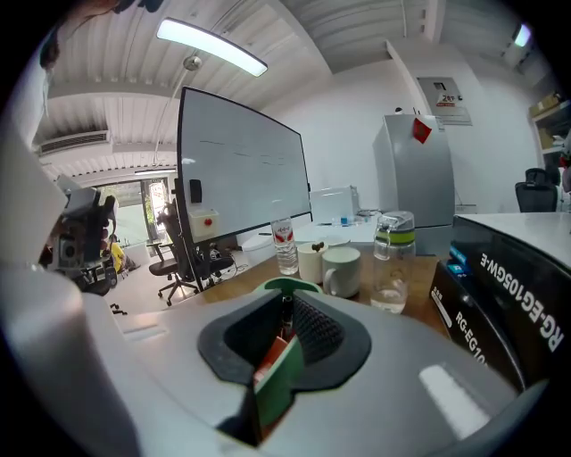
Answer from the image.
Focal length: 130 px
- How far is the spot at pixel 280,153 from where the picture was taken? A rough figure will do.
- 1.10 meters.
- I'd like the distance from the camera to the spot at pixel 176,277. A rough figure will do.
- 1.50 meters.
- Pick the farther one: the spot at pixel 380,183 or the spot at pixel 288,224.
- The spot at pixel 380,183.
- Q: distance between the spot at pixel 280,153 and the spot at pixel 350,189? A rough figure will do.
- 0.68 meters.
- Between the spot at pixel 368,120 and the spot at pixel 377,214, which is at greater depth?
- The spot at pixel 368,120.
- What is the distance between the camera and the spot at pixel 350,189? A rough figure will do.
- 0.80 meters.
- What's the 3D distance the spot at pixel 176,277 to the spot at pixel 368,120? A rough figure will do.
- 3.21 meters.
